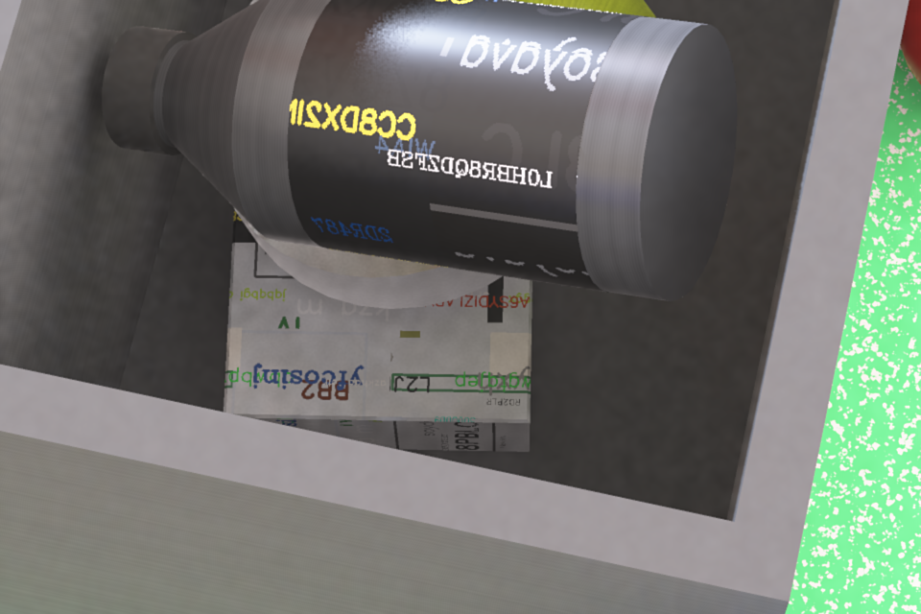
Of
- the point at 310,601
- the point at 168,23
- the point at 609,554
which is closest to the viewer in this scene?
the point at 609,554

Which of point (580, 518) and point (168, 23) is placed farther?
point (168, 23)

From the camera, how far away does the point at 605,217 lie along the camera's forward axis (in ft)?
2.257

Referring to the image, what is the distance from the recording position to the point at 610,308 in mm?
882

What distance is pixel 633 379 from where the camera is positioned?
2.869ft

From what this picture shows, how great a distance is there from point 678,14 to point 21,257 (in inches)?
10.16

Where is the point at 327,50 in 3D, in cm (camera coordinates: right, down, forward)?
(-3.0, -5.8, 71.4)

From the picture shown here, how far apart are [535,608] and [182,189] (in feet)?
0.833

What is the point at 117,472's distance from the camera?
2.148ft

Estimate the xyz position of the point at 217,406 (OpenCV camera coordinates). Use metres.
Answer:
(-0.068, 0.028, 0.874)

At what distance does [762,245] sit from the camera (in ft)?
2.911

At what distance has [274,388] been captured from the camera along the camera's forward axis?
84.6 centimetres

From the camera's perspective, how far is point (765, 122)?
0.900 metres

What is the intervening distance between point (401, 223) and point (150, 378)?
0.602ft

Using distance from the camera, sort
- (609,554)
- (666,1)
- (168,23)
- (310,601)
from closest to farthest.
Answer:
(609,554), (310,601), (168,23), (666,1)

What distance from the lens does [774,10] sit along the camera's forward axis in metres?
0.912

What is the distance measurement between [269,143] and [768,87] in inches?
9.05

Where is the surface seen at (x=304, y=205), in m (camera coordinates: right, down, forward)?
(-0.036, -0.023, 0.722)

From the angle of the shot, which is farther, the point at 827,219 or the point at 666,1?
the point at 666,1

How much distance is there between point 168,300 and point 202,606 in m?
0.151

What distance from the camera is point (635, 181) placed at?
26.86 inches

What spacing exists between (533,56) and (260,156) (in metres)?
0.069

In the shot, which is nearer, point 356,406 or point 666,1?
point 356,406
